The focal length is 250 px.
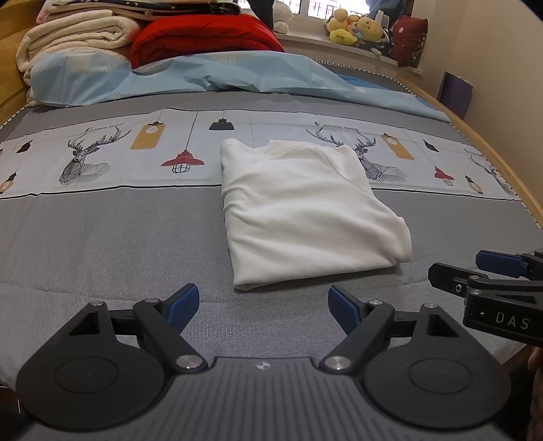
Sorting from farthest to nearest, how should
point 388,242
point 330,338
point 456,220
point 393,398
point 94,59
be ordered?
1. point 94,59
2. point 456,220
3. point 388,242
4. point 330,338
5. point 393,398

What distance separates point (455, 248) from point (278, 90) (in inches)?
26.39

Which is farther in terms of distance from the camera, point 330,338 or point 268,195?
point 268,195

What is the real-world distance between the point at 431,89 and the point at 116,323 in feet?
5.82

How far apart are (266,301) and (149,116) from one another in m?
0.56

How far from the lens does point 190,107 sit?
60.9cm

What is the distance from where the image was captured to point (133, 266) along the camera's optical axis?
283 mm

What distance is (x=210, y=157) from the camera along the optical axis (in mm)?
451

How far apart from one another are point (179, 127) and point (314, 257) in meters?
0.44

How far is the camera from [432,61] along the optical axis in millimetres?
1054

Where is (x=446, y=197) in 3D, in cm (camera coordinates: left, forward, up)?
(-40.1, 45.6, 6.8)

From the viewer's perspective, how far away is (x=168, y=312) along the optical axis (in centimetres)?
9.9

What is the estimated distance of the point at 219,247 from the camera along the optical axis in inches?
12.49

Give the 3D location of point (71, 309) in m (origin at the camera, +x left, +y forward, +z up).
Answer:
(0.238, 0.228, -0.099)

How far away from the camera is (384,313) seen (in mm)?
86

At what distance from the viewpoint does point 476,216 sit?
430mm

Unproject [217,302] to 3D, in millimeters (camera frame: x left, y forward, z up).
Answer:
(54, 268, -82)

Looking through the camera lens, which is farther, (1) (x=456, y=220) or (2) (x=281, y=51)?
(2) (x=281, y=51)

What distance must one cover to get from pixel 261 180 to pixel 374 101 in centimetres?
70.9

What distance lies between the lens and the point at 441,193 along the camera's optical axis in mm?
465

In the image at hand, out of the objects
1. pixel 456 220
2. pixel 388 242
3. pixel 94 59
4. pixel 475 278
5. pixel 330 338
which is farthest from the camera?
pixel 94 59

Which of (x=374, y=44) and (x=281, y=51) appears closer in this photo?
(x=281, y=51)

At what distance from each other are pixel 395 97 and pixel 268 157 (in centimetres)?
84.3
